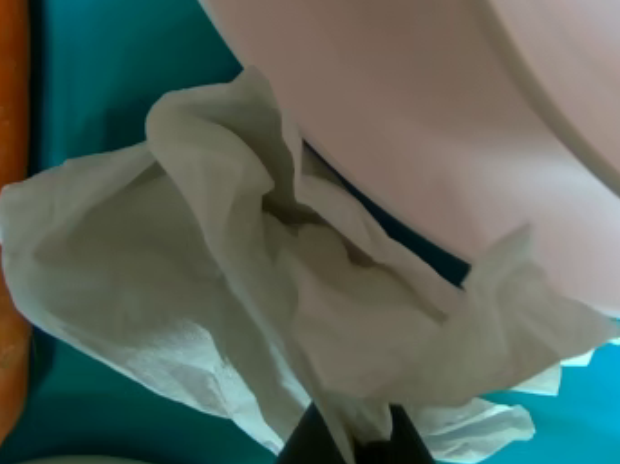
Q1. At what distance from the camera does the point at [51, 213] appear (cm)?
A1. about 9 cm

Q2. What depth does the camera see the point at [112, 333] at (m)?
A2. about 0.10 m

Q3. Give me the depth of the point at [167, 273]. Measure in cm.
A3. about 10 cm

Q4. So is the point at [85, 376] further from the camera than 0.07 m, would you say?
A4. yes

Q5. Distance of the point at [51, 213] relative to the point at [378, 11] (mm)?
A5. about 57 mm

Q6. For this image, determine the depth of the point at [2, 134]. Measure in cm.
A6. about 9 cm

